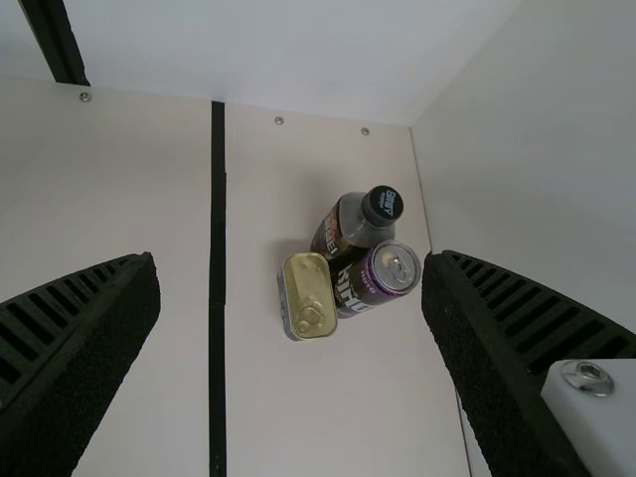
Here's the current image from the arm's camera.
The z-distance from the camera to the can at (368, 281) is 38.3 cm.
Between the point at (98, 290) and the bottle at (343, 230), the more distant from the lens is the bottle at (343, 230).
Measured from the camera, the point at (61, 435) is 6.4 cm away.
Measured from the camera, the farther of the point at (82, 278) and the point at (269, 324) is the point at (269, 324).
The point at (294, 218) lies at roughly 53.4 cm from the camera.
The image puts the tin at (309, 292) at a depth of 45.3 cm.
